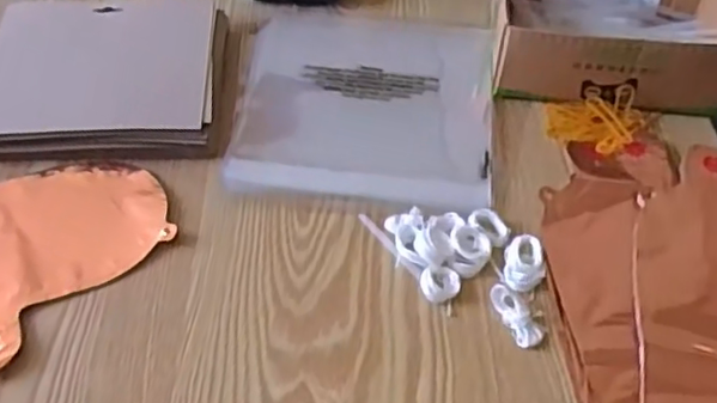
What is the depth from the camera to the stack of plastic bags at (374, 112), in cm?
62.4
